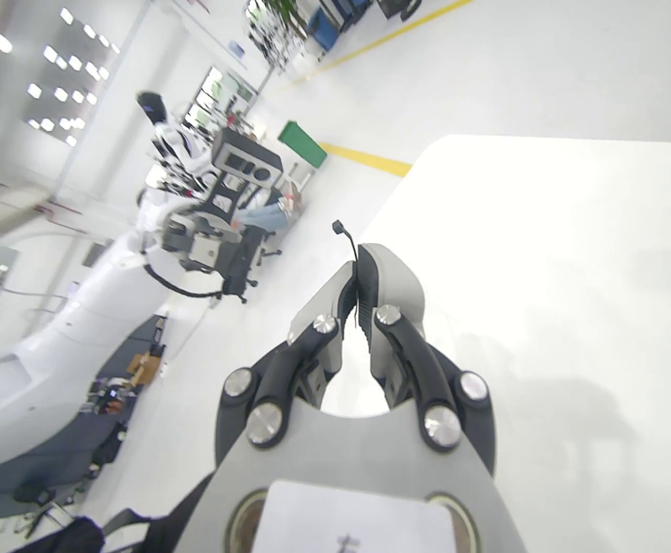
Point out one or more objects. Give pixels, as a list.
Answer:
- black zip tie (337, 227)

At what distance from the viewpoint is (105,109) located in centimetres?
472.2

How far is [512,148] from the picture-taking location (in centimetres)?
33.0

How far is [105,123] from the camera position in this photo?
188.33 inches

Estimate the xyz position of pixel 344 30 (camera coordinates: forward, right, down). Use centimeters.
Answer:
(404.8, -19.2, -395.0)

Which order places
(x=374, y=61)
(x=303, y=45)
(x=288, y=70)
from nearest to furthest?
1. (x=374, y=61)
2. (x=303, y=45)
3. (x=288, y=70)

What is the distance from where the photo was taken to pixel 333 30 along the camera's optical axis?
4.077 metres

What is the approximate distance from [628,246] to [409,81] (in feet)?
7.743

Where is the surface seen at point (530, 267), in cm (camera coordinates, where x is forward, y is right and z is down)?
(25.4, 19.1, 1.0)

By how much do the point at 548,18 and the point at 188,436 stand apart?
3.892 metres

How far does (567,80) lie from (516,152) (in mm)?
1202

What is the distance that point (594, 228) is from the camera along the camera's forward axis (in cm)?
23.0

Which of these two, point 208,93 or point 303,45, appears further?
point 208,93

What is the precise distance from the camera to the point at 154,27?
15.383ft

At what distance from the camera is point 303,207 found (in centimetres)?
238.2

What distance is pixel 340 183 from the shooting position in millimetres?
2065

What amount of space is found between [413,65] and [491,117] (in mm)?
1279
